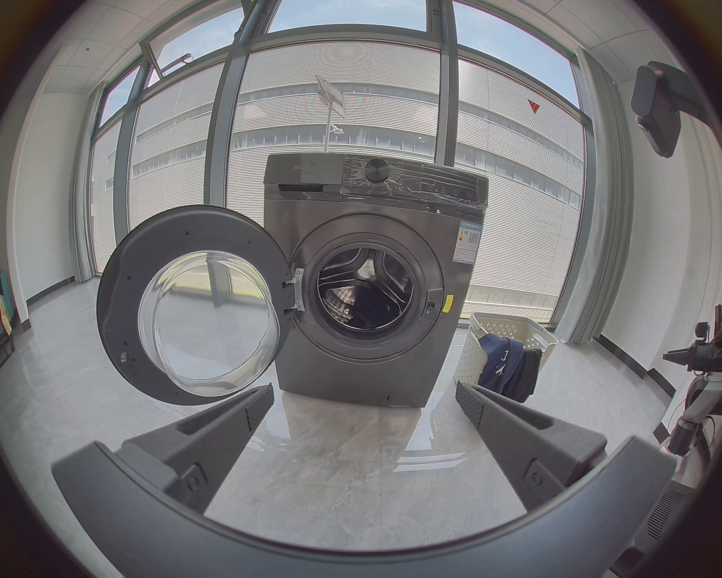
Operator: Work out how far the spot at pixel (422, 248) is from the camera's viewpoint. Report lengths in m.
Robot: Roughly 0.489 m.
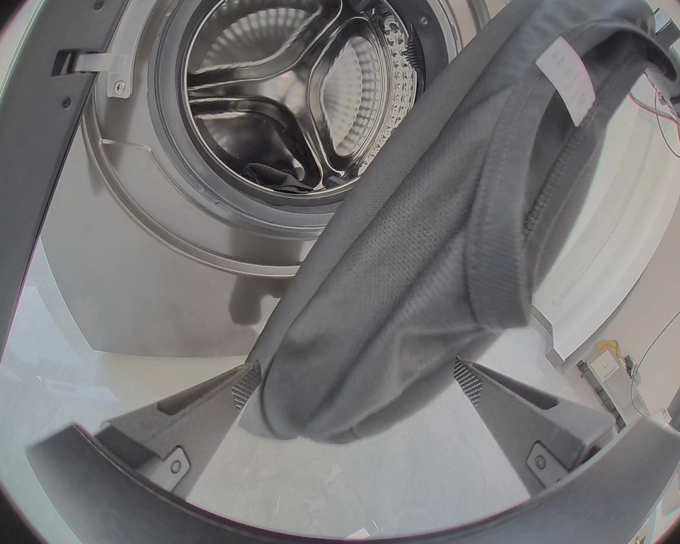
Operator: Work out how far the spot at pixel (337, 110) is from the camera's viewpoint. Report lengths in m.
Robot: Roughly 0.393 m.
